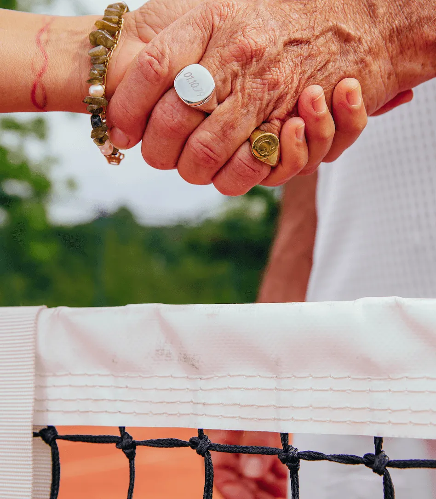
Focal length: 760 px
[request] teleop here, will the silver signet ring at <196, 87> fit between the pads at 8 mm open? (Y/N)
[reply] N.
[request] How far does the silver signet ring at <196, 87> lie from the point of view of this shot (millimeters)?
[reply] 377
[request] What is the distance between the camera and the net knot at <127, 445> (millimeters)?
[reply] 340
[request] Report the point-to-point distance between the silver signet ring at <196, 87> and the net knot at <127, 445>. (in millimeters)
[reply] 174
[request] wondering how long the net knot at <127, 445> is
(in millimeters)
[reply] 12
